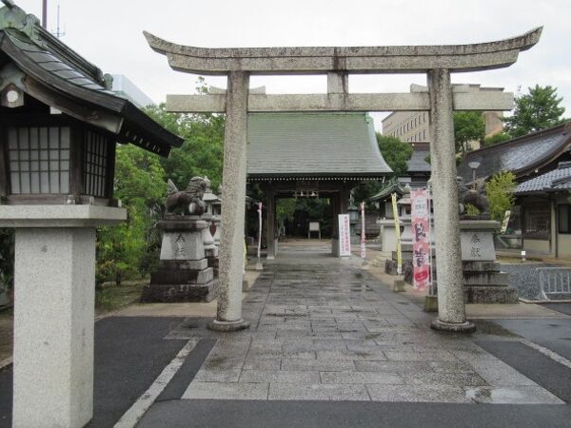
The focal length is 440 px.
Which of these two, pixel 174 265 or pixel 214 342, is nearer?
pixel 214 342

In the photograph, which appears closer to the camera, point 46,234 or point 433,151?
point 46,234

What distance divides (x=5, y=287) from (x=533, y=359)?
9.16m

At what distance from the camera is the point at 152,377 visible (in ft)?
17.2

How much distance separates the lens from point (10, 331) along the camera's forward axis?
7494 mm

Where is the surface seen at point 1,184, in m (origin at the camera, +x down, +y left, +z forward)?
(-0.24, 2.34, 3.62)

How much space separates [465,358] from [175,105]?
19.3 ft

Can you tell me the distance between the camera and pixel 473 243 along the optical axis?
34.1ft

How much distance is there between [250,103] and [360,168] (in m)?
14.4

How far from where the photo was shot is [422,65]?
7.37 m

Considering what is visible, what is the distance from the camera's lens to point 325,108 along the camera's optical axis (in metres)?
7.49

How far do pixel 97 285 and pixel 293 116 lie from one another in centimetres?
1892

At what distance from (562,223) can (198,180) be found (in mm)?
19014

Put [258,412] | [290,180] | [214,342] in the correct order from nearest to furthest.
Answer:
[258,412] → [214,342] → [290,180]

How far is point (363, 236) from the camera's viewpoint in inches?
700

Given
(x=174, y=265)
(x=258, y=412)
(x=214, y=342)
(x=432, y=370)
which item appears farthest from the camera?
(x=174, y=265)

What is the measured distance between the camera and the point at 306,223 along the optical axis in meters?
45.5

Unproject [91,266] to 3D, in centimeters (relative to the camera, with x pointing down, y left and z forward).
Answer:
(47, 174, 395)

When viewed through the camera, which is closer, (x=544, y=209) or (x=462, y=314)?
(x=462, y=314)

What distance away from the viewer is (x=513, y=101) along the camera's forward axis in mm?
7241

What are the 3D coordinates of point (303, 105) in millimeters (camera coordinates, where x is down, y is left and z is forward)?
(-1837, -295, 7479)

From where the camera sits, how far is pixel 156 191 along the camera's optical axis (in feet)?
52.4

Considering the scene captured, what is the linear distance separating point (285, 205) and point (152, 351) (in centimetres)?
3457
